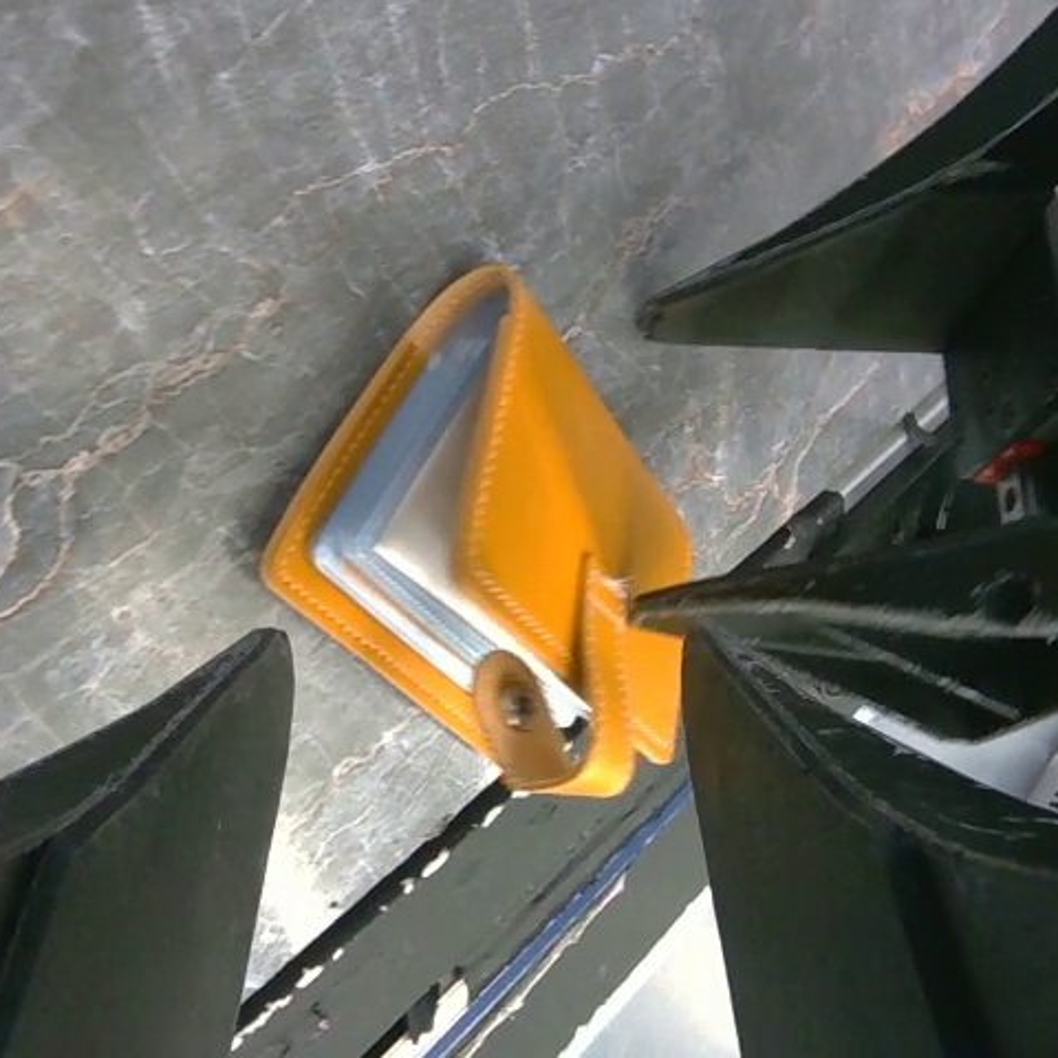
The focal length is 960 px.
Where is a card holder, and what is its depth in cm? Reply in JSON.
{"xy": [560, 538], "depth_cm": 19.1}
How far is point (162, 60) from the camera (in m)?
0.150
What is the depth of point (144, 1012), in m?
0.086
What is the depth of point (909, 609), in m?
0.170
